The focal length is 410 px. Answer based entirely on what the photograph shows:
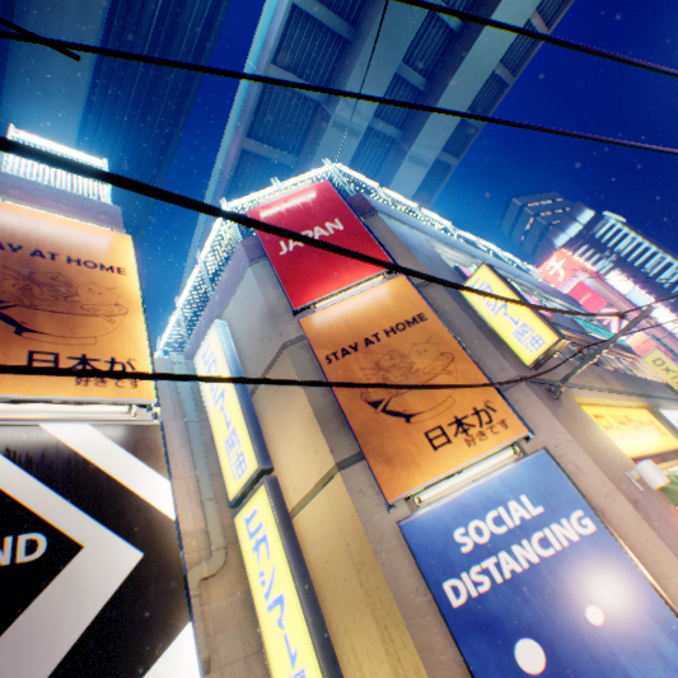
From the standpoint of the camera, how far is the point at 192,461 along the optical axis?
978cm

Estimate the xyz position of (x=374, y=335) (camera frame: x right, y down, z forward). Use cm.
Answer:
(74, -8, 847)

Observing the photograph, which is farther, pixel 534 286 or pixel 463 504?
pixel 534 286

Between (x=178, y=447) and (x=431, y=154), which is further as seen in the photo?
(x=431, y=154)

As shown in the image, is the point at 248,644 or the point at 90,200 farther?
the point at 90,200

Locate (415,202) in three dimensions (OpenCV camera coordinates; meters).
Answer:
(5.31, -9.49, 28.28)

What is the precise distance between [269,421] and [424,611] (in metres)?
4.70

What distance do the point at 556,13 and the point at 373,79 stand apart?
12.6 metres

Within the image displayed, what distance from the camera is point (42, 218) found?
24.1 feet

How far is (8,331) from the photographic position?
540cm

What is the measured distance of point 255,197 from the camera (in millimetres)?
12828

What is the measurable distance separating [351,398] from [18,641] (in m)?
5.36

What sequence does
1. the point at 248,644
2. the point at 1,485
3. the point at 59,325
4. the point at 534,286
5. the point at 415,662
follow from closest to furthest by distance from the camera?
the point at 1,485
the point at 415,662
the point at 59,325
the point at 248,644
the point at 534,286

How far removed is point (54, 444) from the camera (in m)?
4.70

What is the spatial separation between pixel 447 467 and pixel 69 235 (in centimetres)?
783

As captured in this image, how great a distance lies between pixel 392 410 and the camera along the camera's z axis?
742 centimetres

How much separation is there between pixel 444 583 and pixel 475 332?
461 cm

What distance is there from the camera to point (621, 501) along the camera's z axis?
6190mm

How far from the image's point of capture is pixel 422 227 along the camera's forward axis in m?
13.2

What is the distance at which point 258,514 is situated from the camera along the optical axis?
8.30 m

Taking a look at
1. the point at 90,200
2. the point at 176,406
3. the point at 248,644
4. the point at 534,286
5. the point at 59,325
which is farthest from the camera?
the point at 534,286

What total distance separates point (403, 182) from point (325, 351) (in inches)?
775

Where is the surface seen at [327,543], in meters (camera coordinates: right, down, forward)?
(-0.20, 3.56, 7.12)
